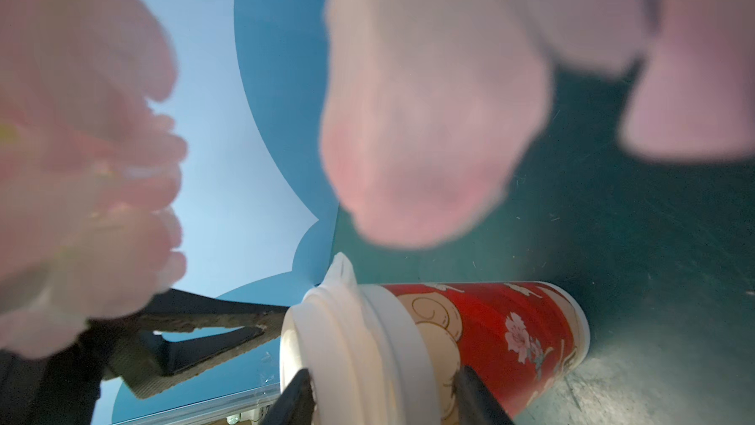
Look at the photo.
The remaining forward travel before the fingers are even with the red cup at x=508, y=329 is 33 mm.
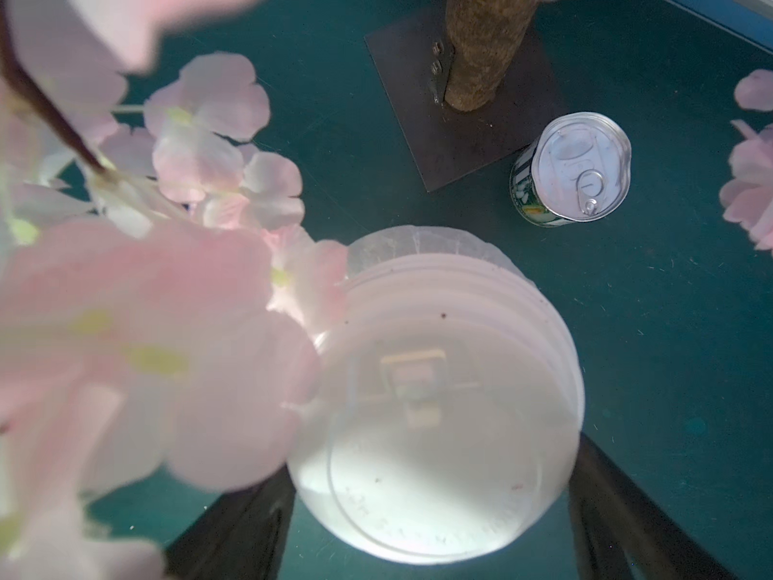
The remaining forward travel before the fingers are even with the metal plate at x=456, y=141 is 257 mm.
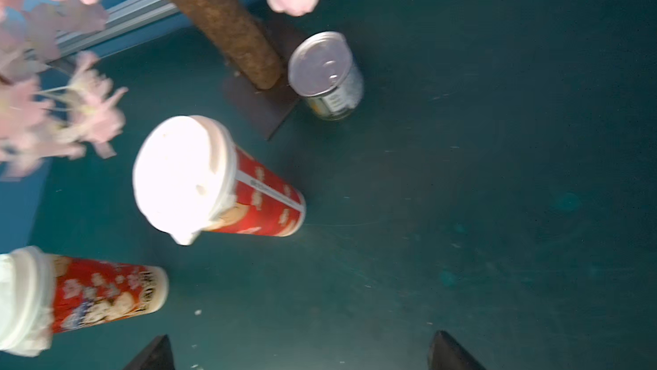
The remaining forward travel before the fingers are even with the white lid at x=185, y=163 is 160 mm.
